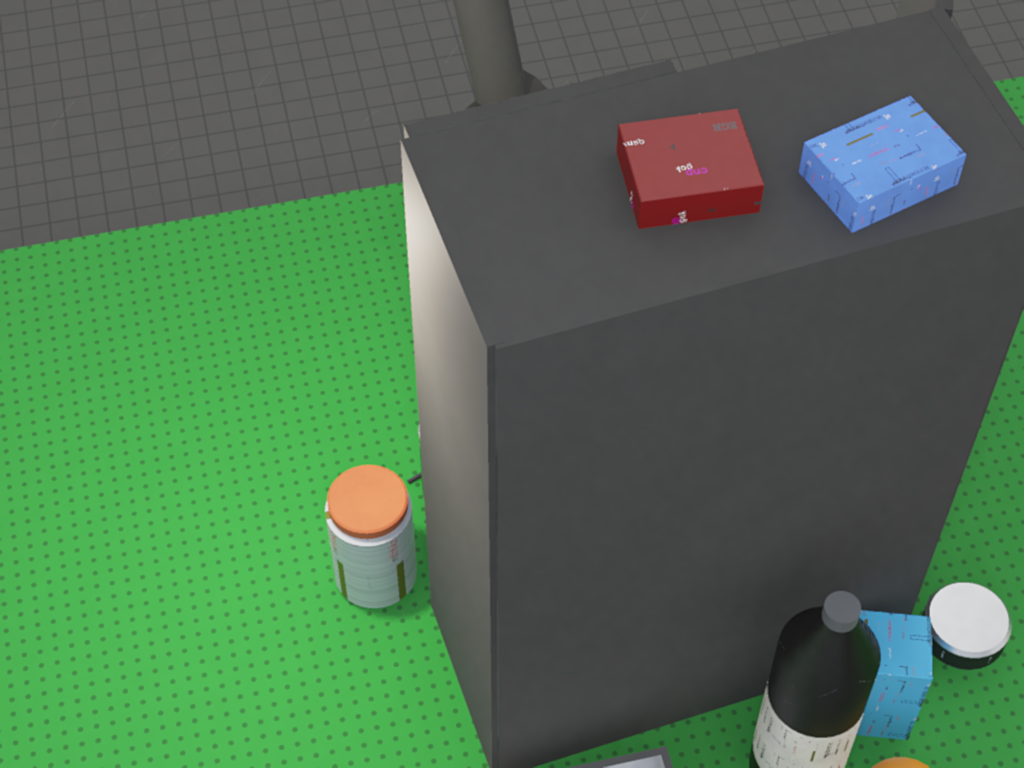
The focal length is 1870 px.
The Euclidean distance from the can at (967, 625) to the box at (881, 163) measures 0.7 m.
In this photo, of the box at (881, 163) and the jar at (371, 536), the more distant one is the jar.
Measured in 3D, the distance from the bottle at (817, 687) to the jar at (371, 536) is 0.5 m.
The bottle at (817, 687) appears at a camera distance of 1.6 m.
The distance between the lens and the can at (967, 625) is 1.8 m.
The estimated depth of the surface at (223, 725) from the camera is 1.8 m.
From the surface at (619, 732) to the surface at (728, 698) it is 0.1 m.
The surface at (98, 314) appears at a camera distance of 2.1 m.
